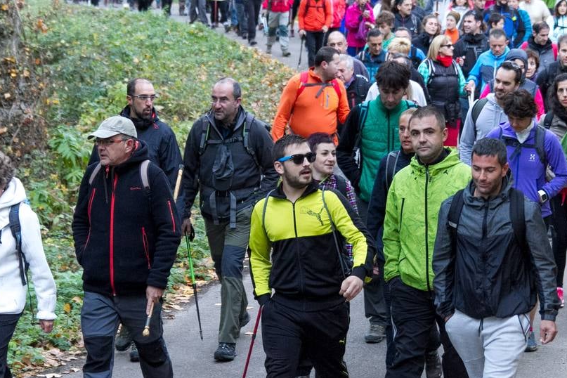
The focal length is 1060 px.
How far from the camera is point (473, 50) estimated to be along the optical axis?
16.4 meters

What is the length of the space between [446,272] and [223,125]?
3053 mm

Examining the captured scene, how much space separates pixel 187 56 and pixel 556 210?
1547 centimetres

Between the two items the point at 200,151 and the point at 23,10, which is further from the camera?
the point at 23,10

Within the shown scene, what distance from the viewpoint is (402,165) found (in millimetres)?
7802

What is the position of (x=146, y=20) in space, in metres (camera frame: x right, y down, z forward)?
(-3.76, -4.64, 29.19)

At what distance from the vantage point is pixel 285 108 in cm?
1056

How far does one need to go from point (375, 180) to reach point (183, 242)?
214 inches

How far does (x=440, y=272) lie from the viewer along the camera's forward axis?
254 inches

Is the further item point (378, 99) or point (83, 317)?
point (378, 99)

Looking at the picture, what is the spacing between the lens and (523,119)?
334 inches

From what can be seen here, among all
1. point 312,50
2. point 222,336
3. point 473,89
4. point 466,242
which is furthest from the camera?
point 312,50

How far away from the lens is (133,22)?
28.6m

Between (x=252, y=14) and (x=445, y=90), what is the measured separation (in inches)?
601

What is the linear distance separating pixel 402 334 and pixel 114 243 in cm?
198

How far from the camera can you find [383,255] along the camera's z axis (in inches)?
295

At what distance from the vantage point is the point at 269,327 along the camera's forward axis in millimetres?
6627

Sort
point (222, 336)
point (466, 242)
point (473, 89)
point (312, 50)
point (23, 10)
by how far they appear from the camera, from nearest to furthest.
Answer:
point (466, 242) < point (222, 336) < point (473, 89) < point (23, 10) < point (312, 50)

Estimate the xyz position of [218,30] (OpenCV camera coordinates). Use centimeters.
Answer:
(-182, -440, 2951)

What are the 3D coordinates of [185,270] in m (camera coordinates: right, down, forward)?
(-1.11, 0.93, 12.06)

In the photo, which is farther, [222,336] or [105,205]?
[222,336]

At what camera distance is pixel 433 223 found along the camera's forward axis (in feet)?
22.4

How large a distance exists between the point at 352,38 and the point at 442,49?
27.7ft
